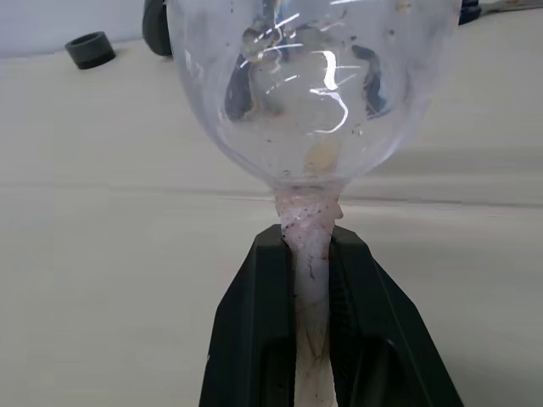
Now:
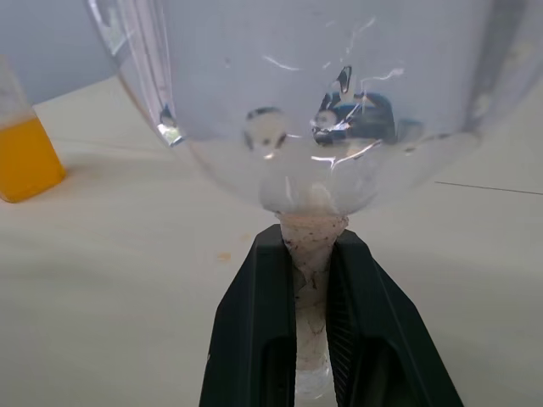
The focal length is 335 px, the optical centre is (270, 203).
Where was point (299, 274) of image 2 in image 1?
moved
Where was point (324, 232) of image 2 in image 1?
moved
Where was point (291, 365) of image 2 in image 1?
on the gripper
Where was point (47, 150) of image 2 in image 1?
out of view
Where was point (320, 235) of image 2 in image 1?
moved
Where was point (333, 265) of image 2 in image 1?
on the gripper
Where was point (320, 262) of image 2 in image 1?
moved
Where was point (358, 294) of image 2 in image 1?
on the gripper
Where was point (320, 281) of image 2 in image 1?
moved
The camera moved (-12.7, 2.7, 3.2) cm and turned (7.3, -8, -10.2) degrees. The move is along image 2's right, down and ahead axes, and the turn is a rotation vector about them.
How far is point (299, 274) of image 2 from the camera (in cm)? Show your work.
Same point in image 1: it moved, so can't triangulate
Estimated depth ≈ 7.5 cm
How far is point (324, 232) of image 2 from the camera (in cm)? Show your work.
Same point in image 1: it moved, so can't triangulate
Estimated depth ≈ 7.4 cm
